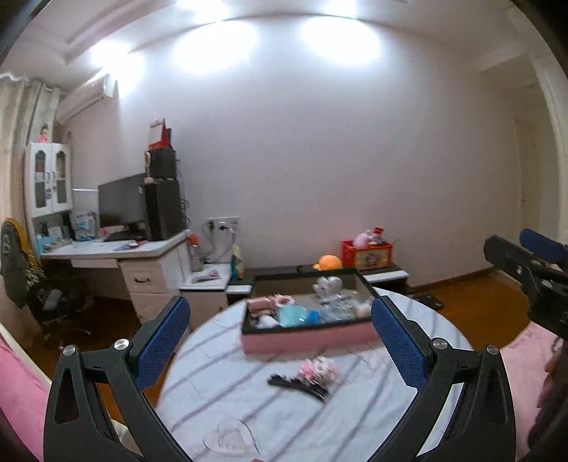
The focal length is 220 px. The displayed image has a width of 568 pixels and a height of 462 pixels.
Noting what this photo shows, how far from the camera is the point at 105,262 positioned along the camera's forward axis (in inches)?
39.57

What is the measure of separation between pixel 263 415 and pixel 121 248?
1.28 meters

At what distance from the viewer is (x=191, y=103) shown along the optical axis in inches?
52.80

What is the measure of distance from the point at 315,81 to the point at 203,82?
0.85 meters

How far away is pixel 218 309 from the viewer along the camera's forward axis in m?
1.25

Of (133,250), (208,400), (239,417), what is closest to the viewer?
(239,417)

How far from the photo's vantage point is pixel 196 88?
4.315 ft

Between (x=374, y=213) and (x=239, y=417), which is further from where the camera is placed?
(x=374, y=213)

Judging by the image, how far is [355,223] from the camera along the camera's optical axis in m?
1.54

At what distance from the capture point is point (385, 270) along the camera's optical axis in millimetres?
1341

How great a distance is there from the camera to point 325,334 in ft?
1.13

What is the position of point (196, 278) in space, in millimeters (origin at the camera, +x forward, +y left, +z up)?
(1290, 513, -280)

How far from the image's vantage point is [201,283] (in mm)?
1274

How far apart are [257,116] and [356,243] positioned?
44.10 inches

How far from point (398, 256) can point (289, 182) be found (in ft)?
3.50

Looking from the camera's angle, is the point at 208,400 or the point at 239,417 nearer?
the point at 239,417

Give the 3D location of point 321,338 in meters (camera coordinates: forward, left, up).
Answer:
(0.345, -0.075, -0.182)
